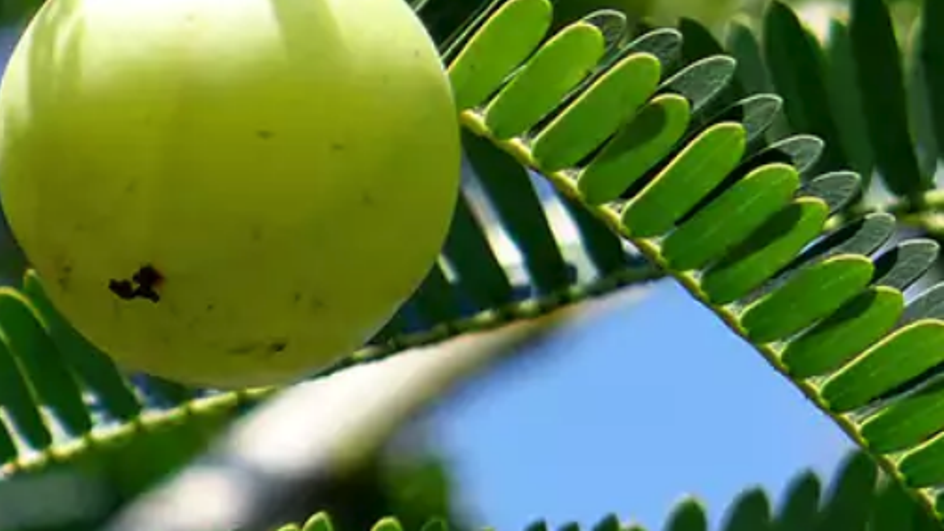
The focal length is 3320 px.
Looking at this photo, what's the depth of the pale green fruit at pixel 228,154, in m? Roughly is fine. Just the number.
0.19
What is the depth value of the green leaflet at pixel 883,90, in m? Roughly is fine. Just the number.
0.27
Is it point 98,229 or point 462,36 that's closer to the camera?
point 98,229
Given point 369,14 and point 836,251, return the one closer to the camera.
point 369,14
